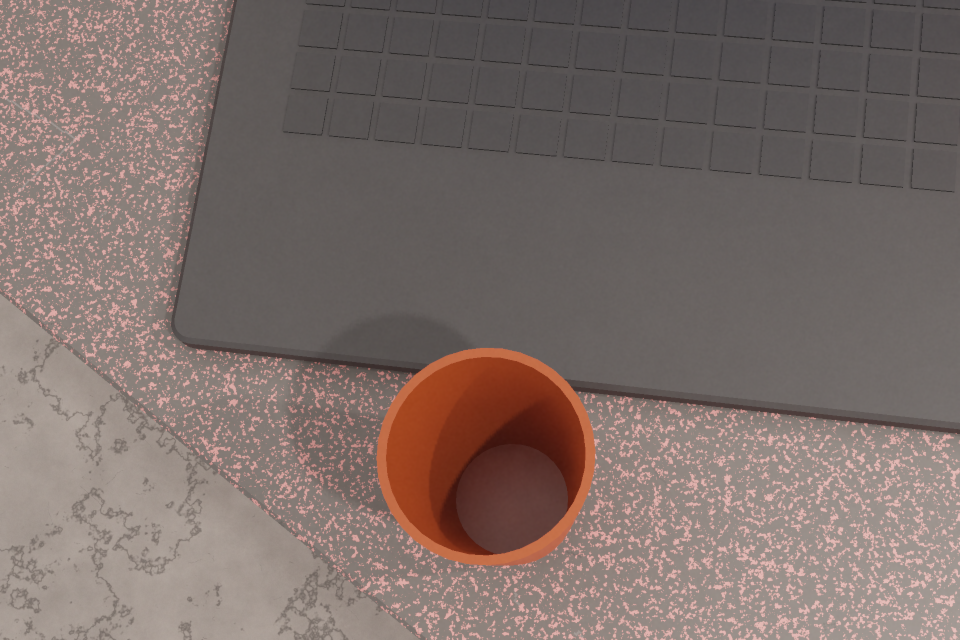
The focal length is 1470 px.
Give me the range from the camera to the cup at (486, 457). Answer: That's 55.9 cm.
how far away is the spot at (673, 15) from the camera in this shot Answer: 59.0 cm or so.
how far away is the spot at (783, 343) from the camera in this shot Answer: It's about 55.1 cm away.
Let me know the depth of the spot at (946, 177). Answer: Estimated at 56.0 cm.
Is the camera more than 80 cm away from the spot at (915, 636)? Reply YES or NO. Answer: NO.
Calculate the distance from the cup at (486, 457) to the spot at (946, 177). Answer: Roughly 20.4 cm.
